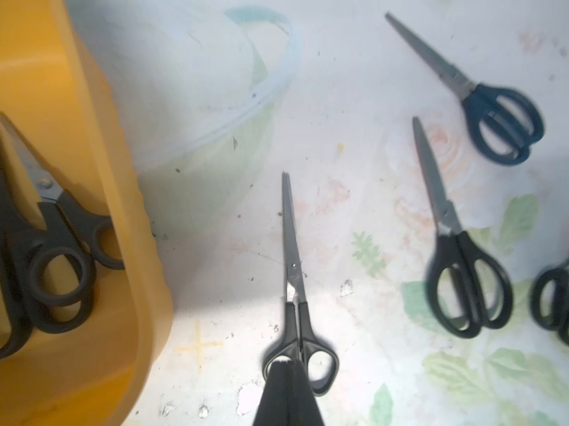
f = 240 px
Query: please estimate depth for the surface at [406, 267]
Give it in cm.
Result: 18.4
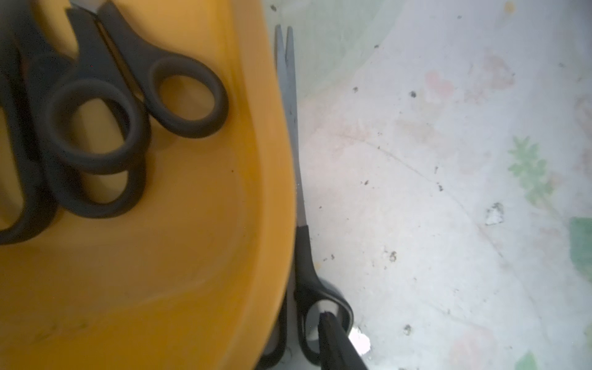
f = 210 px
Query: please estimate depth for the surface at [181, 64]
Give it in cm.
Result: 8.5
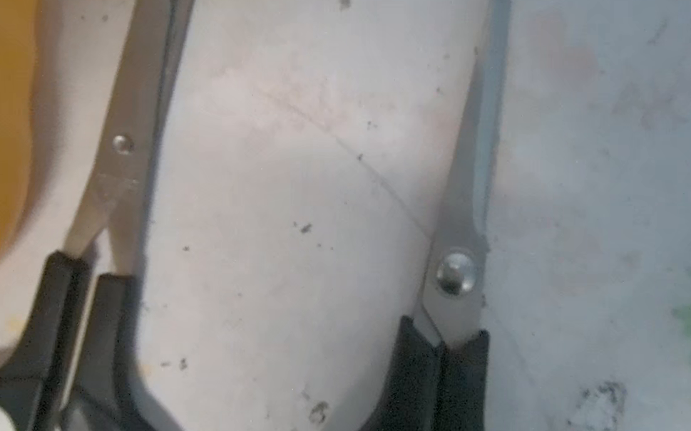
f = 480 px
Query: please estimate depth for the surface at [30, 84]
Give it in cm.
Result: 10.3
